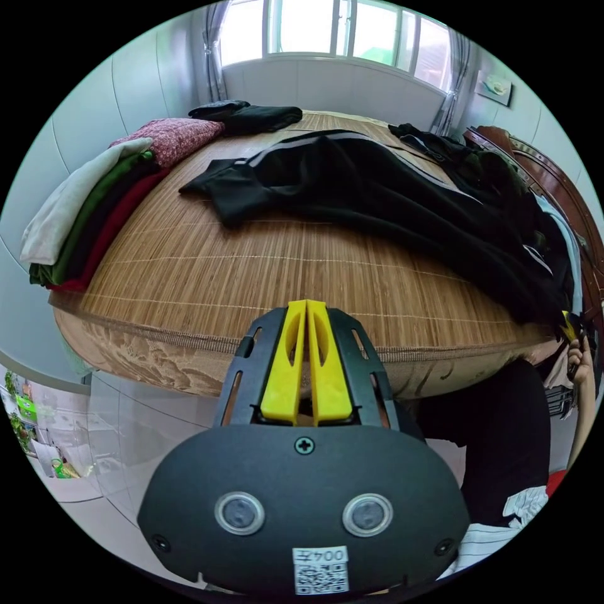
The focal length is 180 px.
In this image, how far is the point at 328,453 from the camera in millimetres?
45

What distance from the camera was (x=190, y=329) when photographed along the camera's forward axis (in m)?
0.183

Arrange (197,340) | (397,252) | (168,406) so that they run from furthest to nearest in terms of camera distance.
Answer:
(168,406) > (397,252) > (197,340)

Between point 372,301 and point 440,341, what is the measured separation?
4.34 inches

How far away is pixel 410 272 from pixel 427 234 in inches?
2.80

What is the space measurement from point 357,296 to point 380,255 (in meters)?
0.084

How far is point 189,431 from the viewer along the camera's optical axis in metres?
0.623

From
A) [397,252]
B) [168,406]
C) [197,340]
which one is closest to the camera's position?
[197,340]

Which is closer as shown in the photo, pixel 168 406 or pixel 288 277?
pixel 288 277

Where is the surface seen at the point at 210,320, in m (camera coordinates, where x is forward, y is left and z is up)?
(0.189, 0.109, -0.014)

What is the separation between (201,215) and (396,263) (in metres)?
0.341

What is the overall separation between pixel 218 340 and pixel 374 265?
221mm

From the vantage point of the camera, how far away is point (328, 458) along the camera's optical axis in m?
0.043

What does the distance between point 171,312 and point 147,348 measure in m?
0.072

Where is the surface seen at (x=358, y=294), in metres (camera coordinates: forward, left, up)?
(0.213, -0.066, 0.018)

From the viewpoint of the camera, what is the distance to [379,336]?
19.2 cm

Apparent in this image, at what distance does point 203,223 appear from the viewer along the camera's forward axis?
0.256 metres

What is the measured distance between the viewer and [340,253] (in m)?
0.238

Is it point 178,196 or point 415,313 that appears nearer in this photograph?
point 415,313

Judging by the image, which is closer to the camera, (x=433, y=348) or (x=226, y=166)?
(x=433, y=348)

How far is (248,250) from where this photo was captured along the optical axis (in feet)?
0.761

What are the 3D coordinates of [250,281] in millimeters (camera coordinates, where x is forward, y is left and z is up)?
(212, 68, 34)

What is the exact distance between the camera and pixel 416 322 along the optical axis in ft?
0.658
